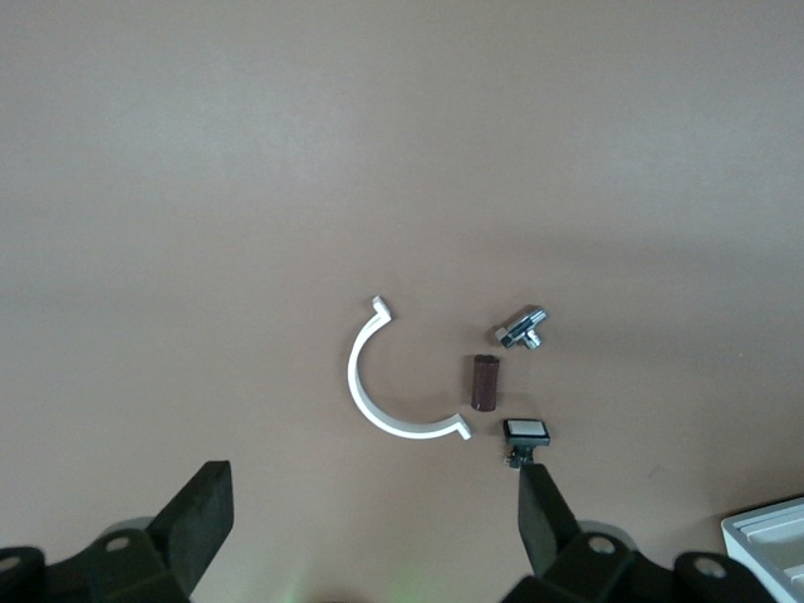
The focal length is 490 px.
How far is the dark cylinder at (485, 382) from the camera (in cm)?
58.8
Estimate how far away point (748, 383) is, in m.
0.578
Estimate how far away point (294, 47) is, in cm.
49.4
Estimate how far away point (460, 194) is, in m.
0.528
